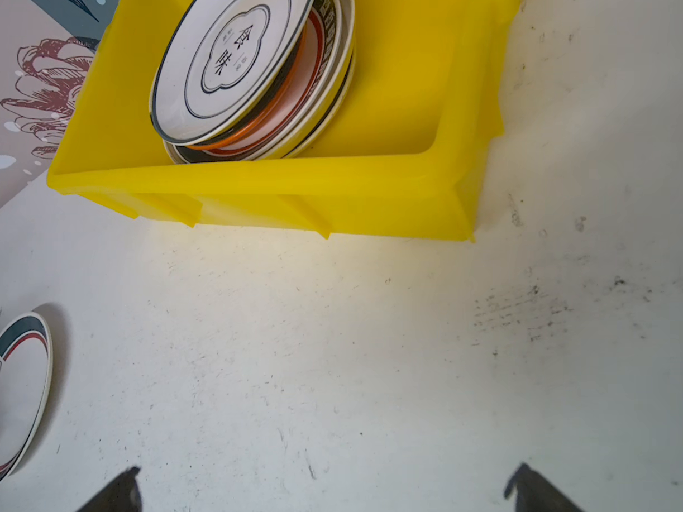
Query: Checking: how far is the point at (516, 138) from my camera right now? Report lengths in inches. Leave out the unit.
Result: 9.4
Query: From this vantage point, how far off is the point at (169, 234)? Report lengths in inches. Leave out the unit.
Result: 15.0
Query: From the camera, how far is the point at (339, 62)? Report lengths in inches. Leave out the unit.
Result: 10.4
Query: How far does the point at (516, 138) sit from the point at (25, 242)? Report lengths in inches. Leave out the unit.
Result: 26.2
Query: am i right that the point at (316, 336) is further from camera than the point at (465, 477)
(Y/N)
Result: Y.
